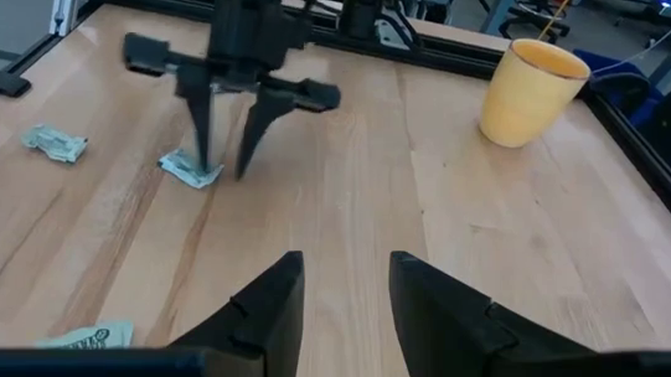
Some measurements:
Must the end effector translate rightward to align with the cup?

Yes.

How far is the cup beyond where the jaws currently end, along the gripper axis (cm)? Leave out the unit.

32.8

